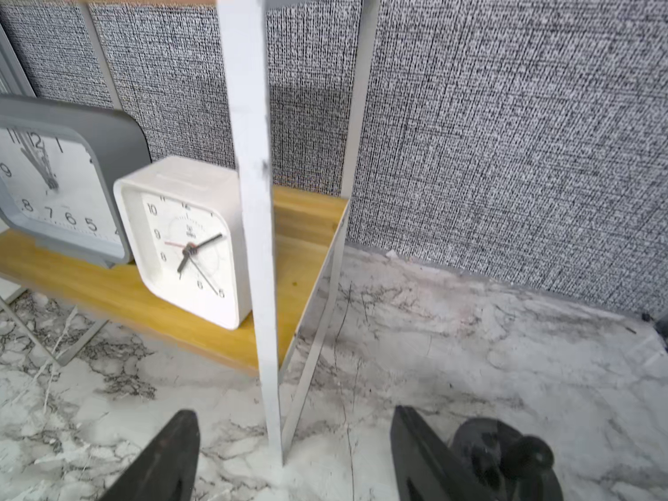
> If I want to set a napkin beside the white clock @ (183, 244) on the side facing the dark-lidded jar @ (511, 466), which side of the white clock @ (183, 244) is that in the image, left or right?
right
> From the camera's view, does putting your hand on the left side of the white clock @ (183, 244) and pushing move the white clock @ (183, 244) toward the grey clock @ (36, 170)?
no
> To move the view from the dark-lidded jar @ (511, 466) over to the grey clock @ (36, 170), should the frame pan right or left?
left
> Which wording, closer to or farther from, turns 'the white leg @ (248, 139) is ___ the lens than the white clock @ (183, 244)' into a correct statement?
closer to
